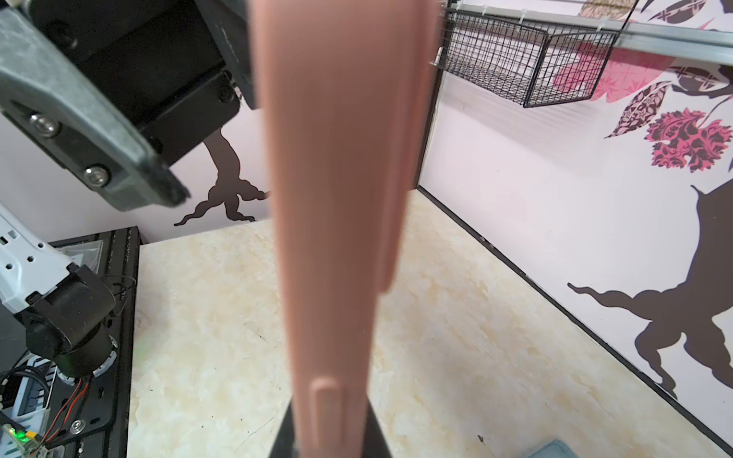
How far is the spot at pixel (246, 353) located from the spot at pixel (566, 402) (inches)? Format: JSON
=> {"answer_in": 18.3}
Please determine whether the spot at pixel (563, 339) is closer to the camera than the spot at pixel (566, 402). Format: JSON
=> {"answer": false}
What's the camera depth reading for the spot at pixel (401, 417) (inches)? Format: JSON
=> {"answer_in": 17.6}
